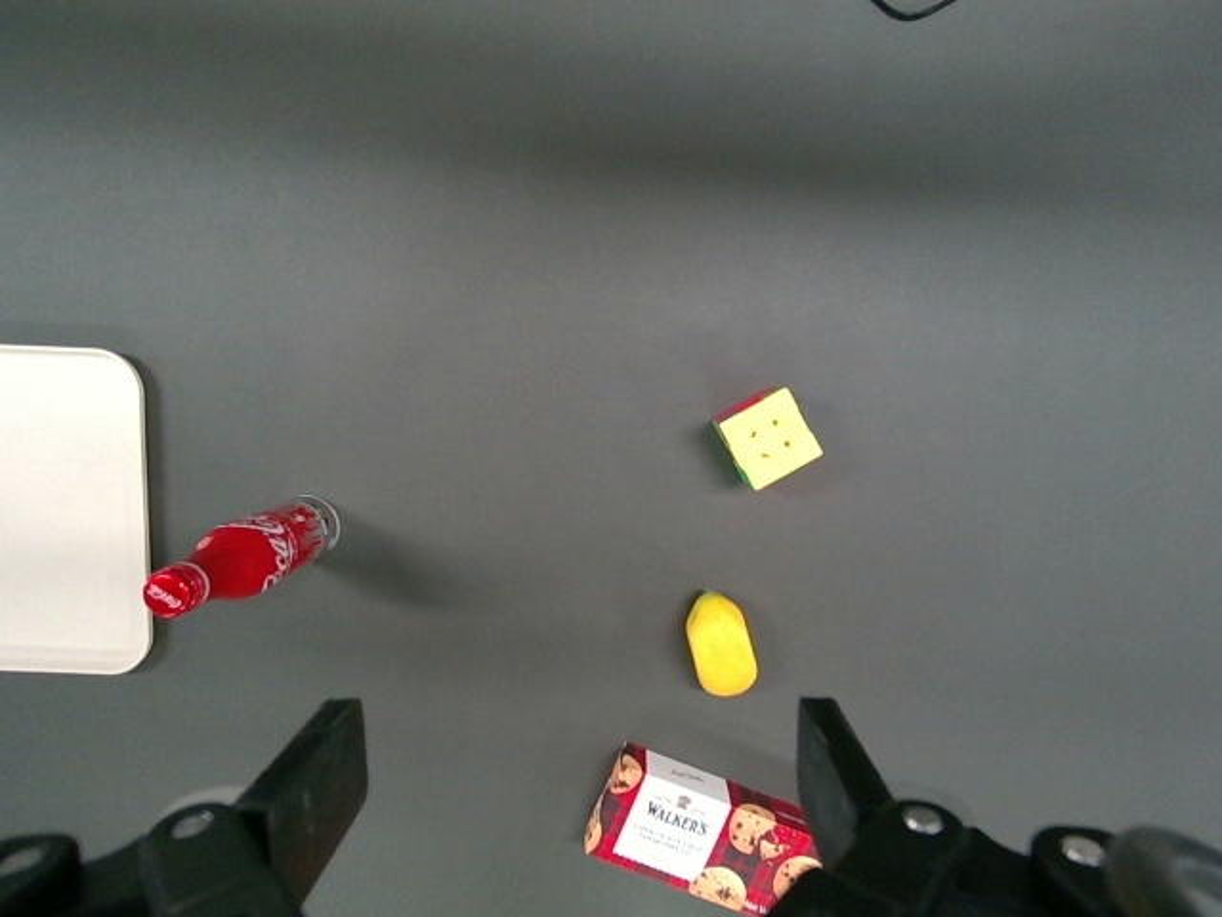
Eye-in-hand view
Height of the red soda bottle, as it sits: 7.2 inches
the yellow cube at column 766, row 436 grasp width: 2.3 inches
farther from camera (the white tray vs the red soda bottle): the white tray
